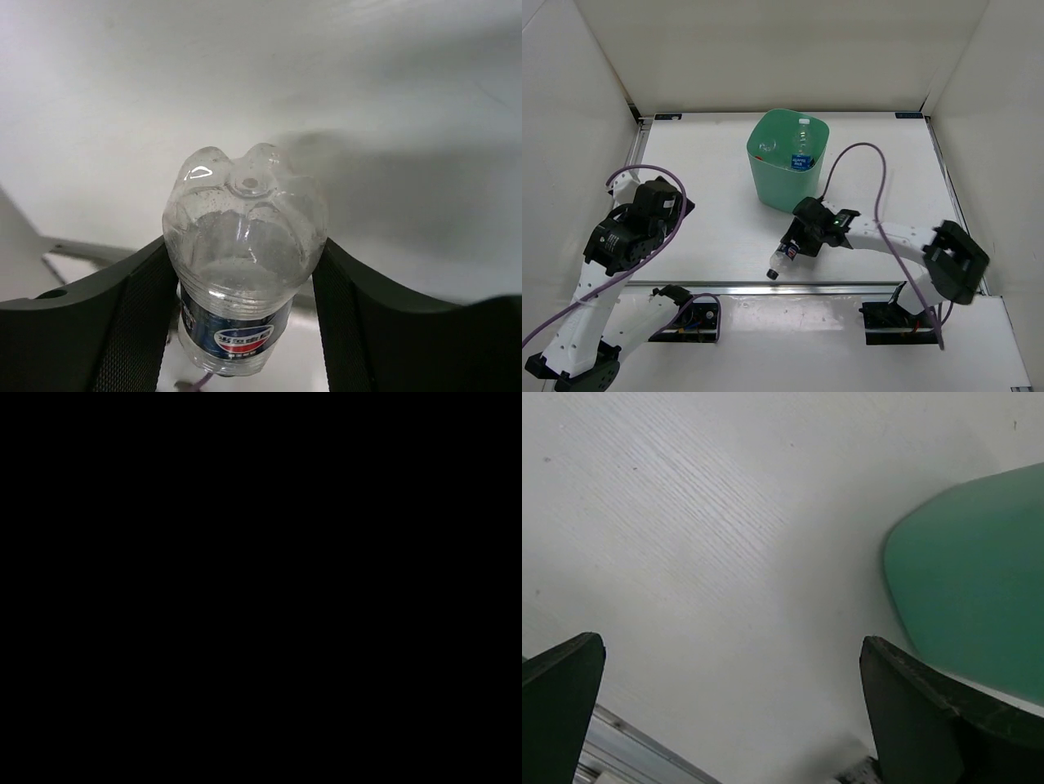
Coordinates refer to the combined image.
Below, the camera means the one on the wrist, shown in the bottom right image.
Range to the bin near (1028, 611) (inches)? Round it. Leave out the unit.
13
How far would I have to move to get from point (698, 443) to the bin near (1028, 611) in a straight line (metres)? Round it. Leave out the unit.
0.29
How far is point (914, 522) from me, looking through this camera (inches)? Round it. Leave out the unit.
19
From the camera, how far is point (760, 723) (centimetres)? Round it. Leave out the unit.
45
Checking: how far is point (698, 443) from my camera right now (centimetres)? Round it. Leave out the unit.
40
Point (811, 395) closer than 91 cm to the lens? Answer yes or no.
Yes
